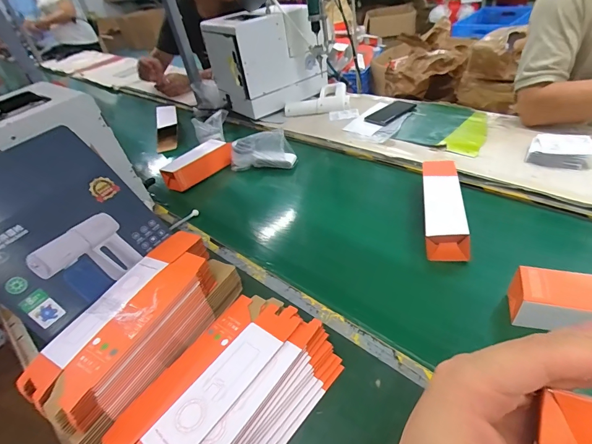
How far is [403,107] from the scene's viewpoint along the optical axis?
100.7cm

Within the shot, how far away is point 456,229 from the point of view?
0.530 meters

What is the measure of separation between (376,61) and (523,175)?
192.0 centimetres

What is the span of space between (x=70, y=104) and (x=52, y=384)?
0.409m

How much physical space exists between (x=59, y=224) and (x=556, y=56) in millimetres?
1013

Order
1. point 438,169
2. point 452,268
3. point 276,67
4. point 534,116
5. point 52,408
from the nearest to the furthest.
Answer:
1. point 52,408
2. point 452,268
3. point 438,169
4. point 534,116
5. point 276,67

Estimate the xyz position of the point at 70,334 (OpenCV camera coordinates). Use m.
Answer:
(-0.298, 0.149, 0.474)

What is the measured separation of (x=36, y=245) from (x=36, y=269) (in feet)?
0.128

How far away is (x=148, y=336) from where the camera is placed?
45.1 cm

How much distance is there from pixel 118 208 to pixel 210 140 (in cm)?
41.2

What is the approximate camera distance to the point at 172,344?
0.484m

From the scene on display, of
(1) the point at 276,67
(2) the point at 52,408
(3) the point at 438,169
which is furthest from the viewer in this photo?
(1) the point at 276,67

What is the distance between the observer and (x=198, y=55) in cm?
156.8

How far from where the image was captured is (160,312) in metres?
0.468

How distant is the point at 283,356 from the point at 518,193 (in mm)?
537

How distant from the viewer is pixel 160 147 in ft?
3.512

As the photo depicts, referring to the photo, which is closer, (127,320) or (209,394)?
(209,394)

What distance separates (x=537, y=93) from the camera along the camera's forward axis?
2.545ft

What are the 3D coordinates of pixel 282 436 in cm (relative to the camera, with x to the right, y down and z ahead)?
(-1.5, 24.7, 39.8)

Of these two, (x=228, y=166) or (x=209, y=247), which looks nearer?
(x=209, y=247)

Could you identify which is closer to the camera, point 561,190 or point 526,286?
point 526,286

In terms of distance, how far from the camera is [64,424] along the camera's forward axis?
40.0 cm

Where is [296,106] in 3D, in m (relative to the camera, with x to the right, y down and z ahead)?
(0.003, -0.363, 1.083)
